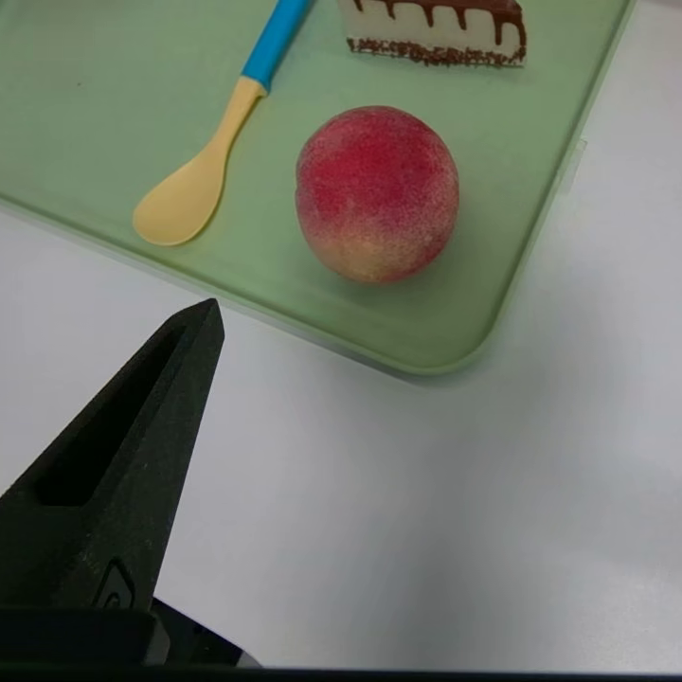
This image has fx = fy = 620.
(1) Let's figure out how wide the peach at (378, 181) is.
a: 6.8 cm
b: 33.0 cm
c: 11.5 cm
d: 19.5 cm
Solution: a
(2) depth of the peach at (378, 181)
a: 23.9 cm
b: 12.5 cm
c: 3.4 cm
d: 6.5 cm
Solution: a
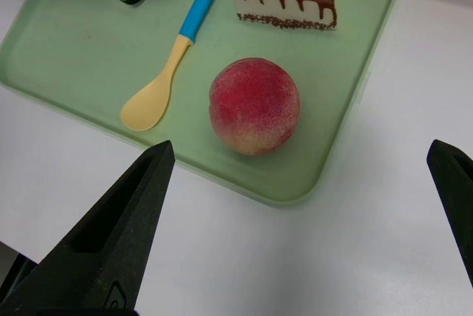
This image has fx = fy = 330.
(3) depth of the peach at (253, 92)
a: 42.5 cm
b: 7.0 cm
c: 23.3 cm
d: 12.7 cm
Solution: c
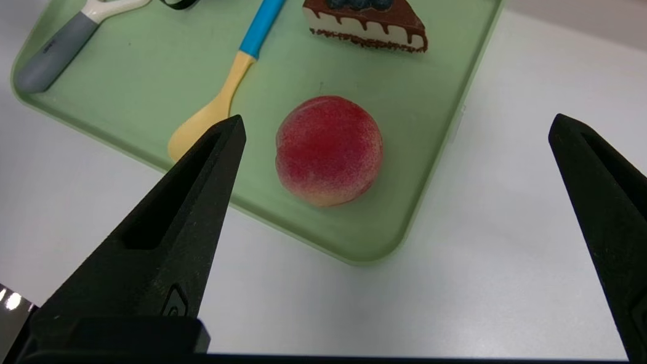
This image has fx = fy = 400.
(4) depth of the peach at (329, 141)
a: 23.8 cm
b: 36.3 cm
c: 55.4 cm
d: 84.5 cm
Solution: a
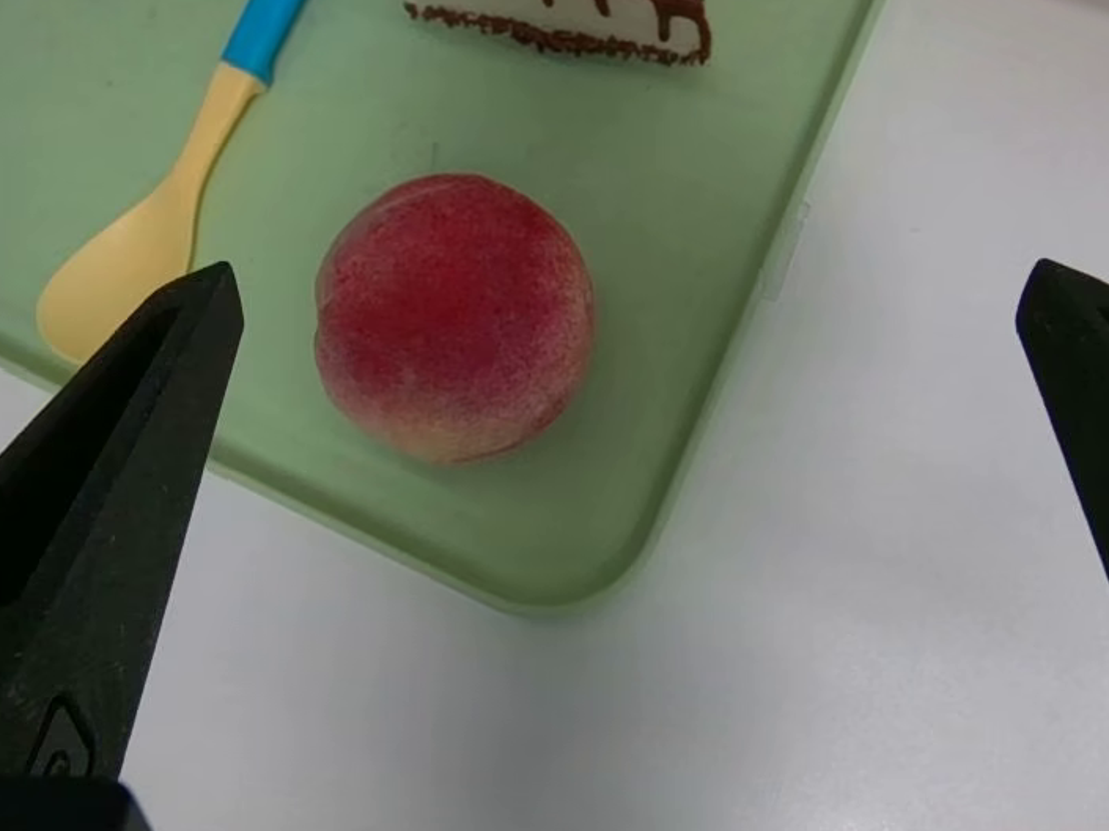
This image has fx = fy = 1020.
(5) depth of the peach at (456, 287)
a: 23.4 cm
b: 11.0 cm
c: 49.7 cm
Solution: a
